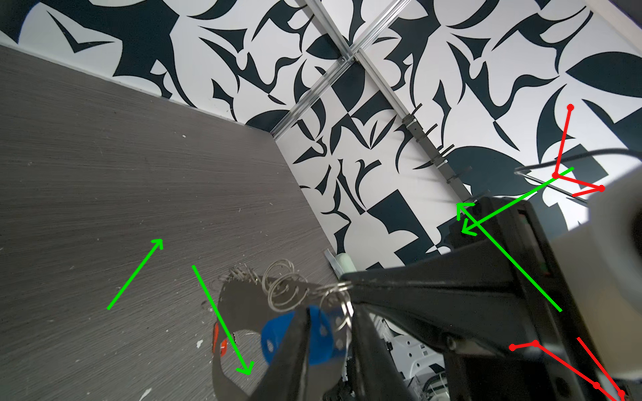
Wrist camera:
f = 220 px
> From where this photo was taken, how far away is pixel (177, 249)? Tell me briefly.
Maybe 384 millimeters.
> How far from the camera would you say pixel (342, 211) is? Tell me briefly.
863 millimeters, roughly.
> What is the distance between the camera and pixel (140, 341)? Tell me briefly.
About 286 millimeters from the camera.
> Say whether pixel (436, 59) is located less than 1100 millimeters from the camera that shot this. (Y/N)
Y.
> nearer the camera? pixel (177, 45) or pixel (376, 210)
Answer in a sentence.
Pixel (177, 45) is nearer the lens.
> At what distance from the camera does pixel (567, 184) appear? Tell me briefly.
Roughly 593 millimeters.
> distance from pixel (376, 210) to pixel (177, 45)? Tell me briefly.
Straight line: 706 millimeters.
